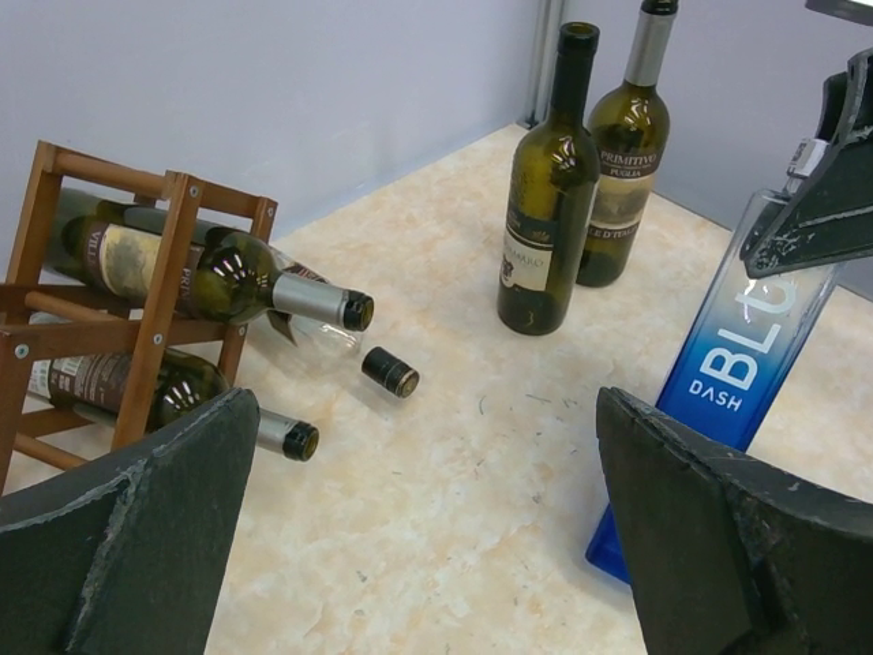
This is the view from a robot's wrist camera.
### Which side of the brown wooden wine rack seen at 59,164 do I nudge, left or right, so it ends up closer to the middle of the image?
left

### After mirroring the image left-to-right, would the green wine bottle seen at 235,285 sit to the right or left of the black cap seen at 383,367?
right

### After img = np.fliplr(img), which side of the black cap seen at 383,367 is the green wine bottle seen at 235,285 on, left or right?
right

